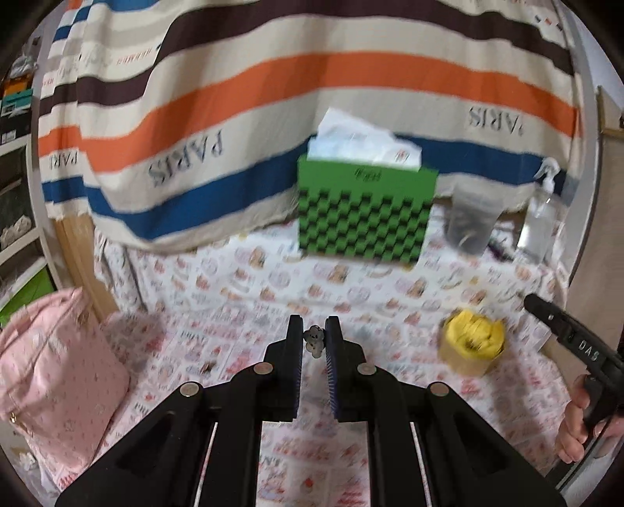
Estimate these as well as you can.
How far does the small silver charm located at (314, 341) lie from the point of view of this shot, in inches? 4.8 inches.
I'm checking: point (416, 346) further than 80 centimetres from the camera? No.
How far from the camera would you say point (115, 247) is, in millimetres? 403 millimetres.
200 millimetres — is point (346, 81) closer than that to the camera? No.
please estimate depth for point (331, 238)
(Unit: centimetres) 31.9 centimetres.
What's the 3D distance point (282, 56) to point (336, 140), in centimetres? 14.3 centimetres.
